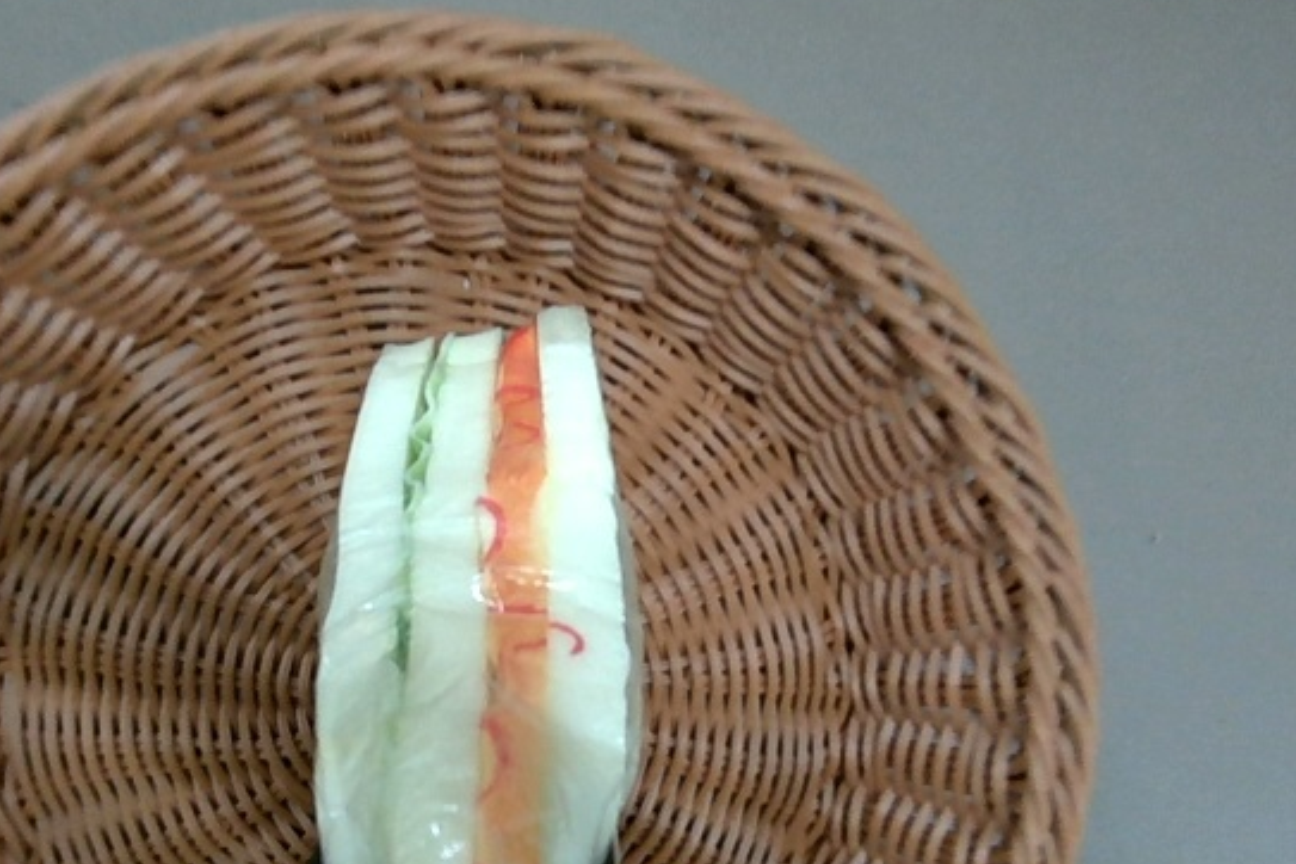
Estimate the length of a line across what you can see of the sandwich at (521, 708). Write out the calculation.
Physical span ~ 4.9 cm
Edge pixels: (316, 708), (640, 708)
Apparent span = 640 - 316 = 324 px
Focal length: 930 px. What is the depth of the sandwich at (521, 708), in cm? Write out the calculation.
Distance = focal length * physical span / apparent span = 930 * 4.9 / 324 = 14.1 cm
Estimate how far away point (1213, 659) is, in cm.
25.9
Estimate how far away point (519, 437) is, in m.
0.16
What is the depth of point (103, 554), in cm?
22.7
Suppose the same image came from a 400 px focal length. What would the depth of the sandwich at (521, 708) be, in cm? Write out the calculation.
Distance = focal length * physical span / apparent span = 400 * 4.9 / 324 = 6.0 cm
